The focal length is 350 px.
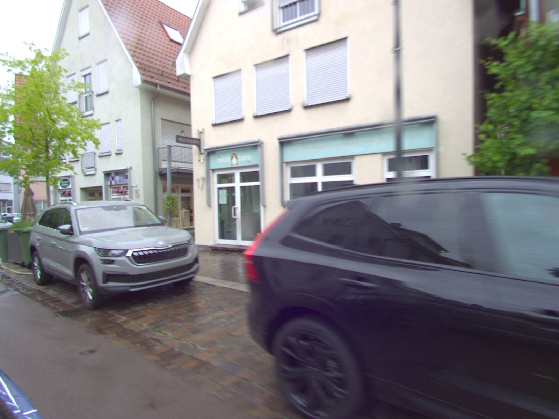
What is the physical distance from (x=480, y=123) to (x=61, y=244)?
7.50 meters

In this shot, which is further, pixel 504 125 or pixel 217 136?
pixel 217 136

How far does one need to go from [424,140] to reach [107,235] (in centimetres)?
631

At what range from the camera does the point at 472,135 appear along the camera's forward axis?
6868 mm

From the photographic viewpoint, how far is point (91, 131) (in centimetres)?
1194

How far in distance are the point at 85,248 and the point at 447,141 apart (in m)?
6.79

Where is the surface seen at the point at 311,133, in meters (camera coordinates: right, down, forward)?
(0.78, -1.83, 8.59)

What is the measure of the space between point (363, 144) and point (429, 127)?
144 centimetres

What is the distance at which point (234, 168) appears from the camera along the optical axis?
10373 millimetres

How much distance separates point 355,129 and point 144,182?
9.82 m

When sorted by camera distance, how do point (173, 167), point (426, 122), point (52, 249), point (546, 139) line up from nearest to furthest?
point (546, 139) < point (52, 249) < point (426, 122) < point (173, 167)

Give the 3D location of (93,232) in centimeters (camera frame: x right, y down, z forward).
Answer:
(-308, 36, 577)

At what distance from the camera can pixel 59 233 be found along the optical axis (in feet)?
20.3

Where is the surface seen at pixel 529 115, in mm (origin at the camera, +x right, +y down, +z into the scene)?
(3838, -1402, 5358)

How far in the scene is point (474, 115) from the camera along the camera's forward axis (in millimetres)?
6851

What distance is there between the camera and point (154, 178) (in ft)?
48.1

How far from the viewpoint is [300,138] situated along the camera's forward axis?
886cm

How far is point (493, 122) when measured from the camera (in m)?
5.77

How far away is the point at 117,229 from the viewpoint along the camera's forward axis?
19.7 ft

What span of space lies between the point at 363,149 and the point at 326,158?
97cm

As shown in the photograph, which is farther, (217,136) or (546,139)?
(217,136)

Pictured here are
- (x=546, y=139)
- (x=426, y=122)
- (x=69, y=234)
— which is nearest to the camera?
(x=546, y=139)

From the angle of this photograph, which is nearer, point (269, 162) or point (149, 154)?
point (269, 162)
